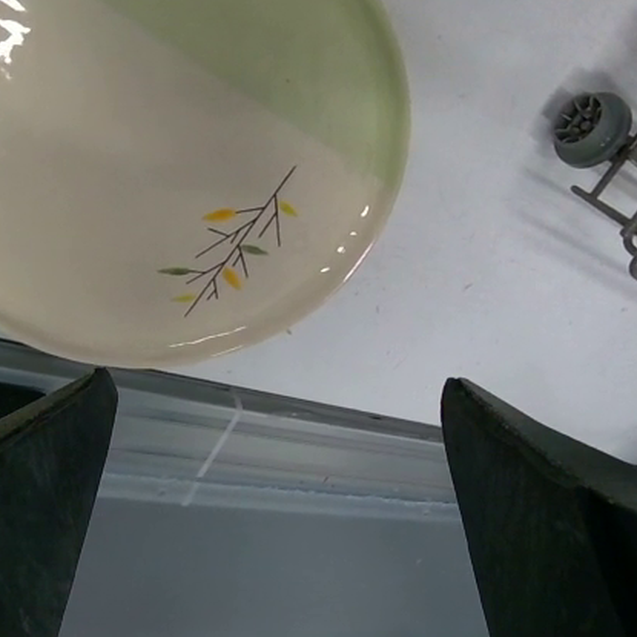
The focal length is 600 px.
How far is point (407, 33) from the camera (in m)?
0.254
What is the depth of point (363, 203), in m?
0.291
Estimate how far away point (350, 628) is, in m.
0.615
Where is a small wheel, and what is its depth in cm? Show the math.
Pixel: (579, 122)
Opposite edges: (592, 94), (592, 166)
Size in pixels = 166 - 94 = 72 px
Real size ≈ 3.3 cm
Distance from the camera = focal length × real size / size in pixels = 600 × 3.3 / 72 = 27.5 cm
